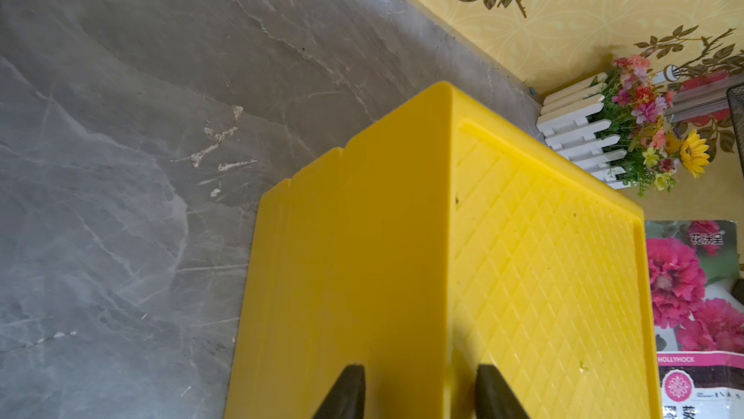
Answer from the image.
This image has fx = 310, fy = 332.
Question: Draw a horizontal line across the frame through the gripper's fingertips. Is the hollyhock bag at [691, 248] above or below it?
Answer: In the frame, the hollyhock bag at [691, 248] is above the gripper's fingertips.

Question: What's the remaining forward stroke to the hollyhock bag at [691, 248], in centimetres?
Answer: 15.2 centimetres or so.

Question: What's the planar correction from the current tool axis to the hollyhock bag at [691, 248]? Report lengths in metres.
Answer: The alignment correction needed for the hollyhock bag at [691, 248] in the gripper frame is 0.230 metres to the right and 0.056 metres down.

